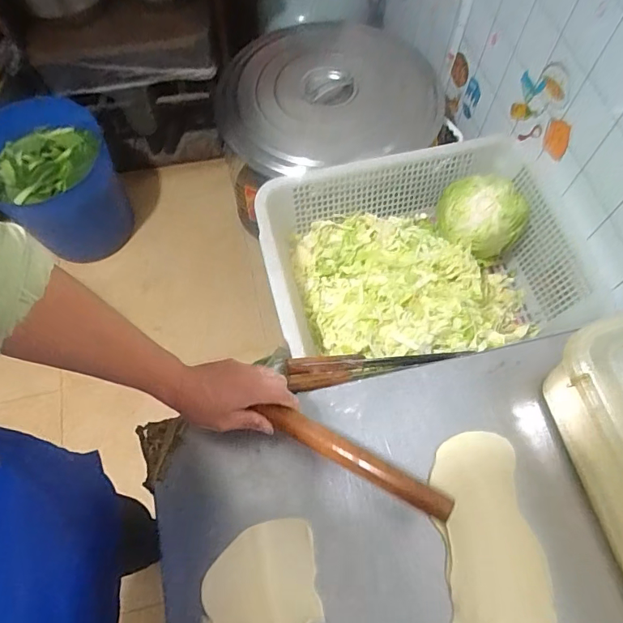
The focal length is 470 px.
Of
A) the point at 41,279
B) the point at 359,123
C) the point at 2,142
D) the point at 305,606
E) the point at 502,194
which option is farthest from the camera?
the point at 2,142

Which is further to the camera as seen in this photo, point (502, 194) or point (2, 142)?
point (2, 142)

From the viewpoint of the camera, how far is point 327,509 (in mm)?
519

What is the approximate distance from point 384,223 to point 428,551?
2.116ft

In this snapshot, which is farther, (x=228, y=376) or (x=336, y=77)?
(x=336, y=77)

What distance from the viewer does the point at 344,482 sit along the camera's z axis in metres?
0.527

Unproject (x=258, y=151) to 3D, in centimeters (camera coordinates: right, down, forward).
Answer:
(-11.5, -34.8, 103.6)

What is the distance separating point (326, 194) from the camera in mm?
922

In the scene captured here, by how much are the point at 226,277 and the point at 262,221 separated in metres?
0.901

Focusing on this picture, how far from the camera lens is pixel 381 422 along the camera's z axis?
0.563m

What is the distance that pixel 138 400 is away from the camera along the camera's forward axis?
1.324 meters

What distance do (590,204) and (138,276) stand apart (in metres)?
1.398

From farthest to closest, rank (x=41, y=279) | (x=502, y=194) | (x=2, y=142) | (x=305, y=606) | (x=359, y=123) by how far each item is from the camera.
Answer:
(x=2, y=142) > (x=359, y=123) > (x=502, y=194) > (x=305, y=606) > (x=41, y=279)

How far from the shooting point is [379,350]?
2.701 ft

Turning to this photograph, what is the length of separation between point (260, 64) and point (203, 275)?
0.812m

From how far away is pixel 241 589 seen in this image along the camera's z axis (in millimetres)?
476

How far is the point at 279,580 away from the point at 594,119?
0.782 metres

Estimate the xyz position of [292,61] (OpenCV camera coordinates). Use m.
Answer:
(-0.042, -0.570, 1.098)

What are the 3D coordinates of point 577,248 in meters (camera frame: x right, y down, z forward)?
(0.470, -0.111, 0.826)

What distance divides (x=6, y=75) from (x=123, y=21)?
14.02 inches

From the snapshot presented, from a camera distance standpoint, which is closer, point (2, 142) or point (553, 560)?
point (553, 560)

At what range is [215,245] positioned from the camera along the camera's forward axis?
1717 millimetres

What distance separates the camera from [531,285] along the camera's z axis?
2.948 feet
